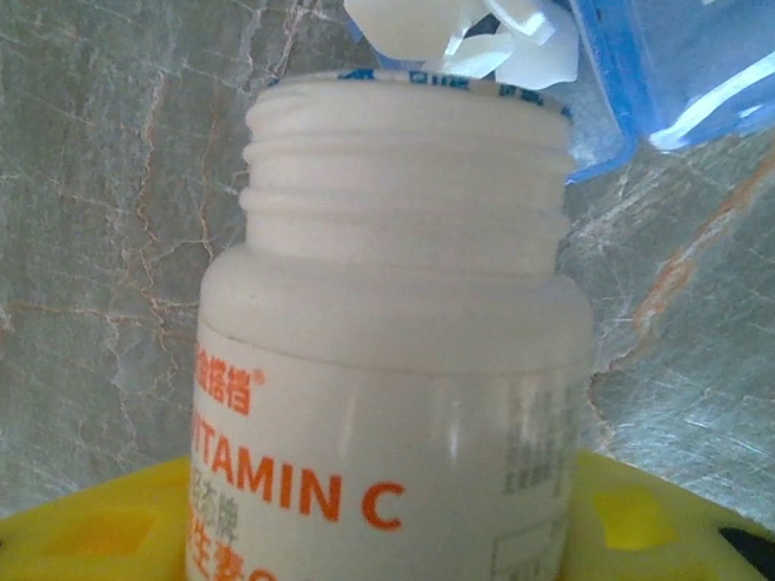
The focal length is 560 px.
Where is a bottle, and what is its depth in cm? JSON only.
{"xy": [391, 364], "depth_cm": 4.6}
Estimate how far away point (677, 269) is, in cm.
10.9
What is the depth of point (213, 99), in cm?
10.8
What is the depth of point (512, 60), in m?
0.08
